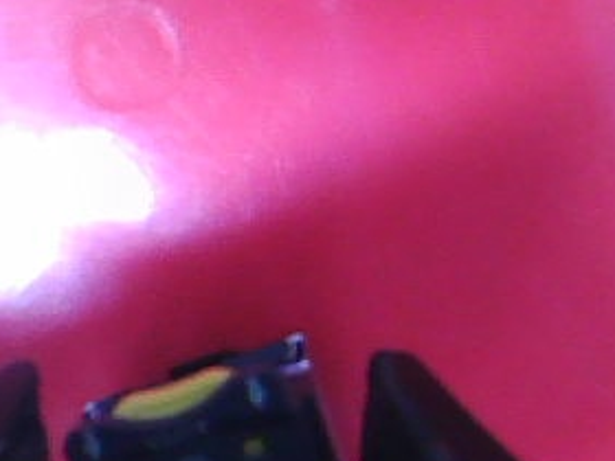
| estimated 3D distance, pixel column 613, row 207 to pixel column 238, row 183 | 5 cm |
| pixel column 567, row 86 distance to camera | 16 cm |
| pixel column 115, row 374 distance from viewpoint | 16 cm |
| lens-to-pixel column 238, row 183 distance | 15 cm |
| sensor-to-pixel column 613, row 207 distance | 16 cm |
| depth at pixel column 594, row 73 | 16 cm |
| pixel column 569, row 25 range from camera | 16 cm |
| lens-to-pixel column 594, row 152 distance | 16 cm |
